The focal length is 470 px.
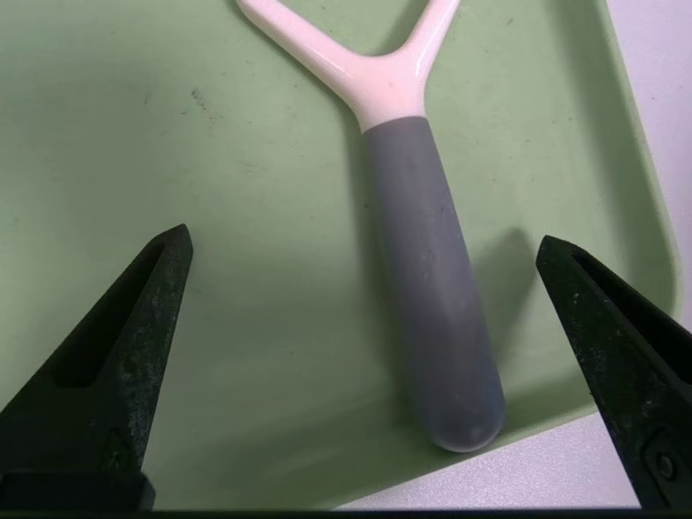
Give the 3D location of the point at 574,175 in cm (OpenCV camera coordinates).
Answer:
(6.6, -2.4, 13.6)

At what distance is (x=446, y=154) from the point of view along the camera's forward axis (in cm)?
13.2

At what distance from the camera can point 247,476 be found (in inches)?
5.10

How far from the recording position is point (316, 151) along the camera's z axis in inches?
5.05

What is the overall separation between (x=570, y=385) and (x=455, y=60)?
9.9 centimetres

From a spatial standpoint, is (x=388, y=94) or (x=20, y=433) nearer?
(x=20, y=433)

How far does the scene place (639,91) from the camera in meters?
0.139

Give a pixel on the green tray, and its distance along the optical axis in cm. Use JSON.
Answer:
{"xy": [47, 143], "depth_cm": 12.1}

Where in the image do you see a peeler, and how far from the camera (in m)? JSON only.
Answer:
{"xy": [422, 288], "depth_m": 0.116}

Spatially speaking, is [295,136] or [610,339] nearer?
[610,339]

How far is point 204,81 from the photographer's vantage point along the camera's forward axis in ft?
0.408

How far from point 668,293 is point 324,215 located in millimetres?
101

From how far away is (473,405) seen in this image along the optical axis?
0.116 metres

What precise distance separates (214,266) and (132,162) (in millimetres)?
35

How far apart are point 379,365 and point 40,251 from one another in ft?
0.322

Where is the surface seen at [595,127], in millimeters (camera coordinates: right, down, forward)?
(72, -38, 136)

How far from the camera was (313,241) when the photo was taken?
0.129 meters

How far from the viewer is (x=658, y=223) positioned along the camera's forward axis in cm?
13.5
